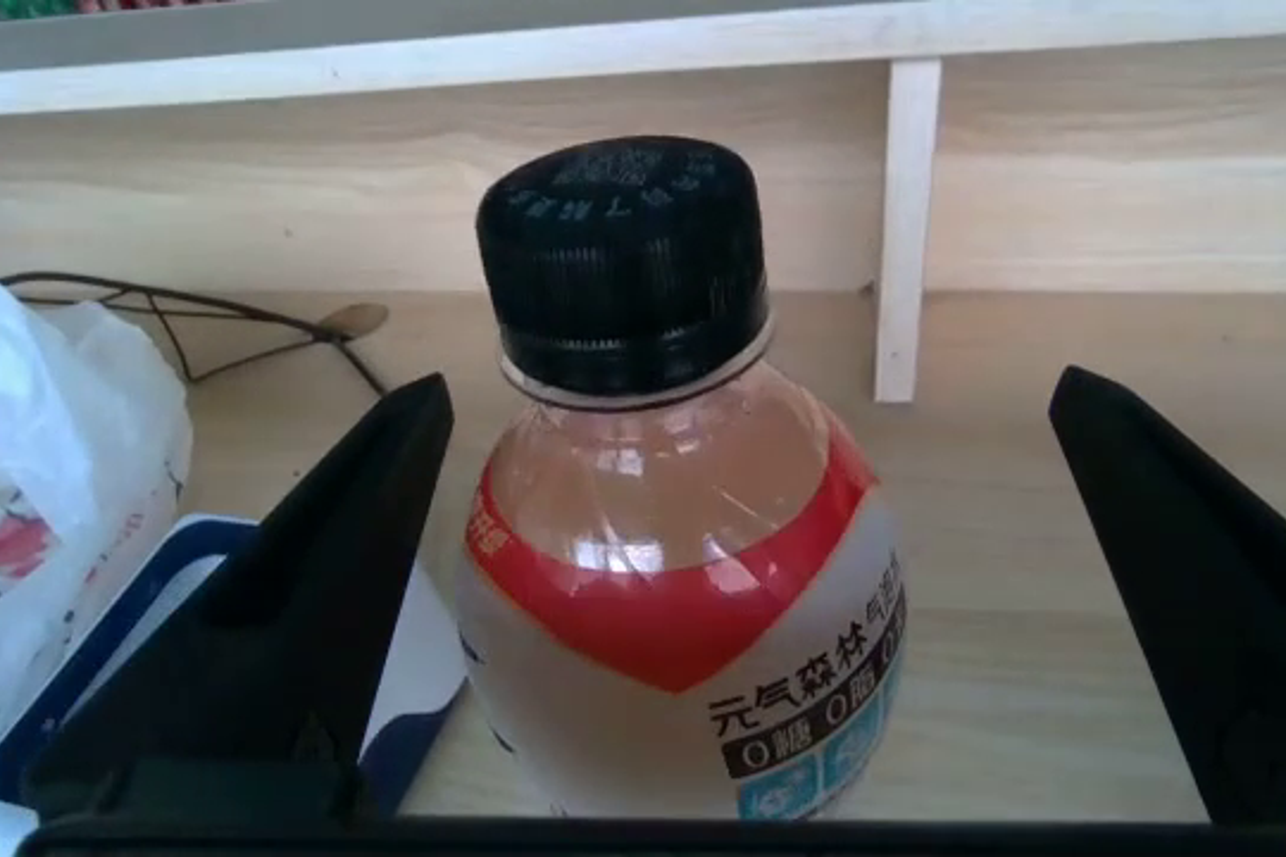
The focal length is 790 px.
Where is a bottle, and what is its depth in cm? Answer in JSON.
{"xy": [679, 582], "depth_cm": 8.0}
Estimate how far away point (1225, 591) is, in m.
0.083
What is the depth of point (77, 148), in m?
0.469
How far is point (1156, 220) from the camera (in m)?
0.400
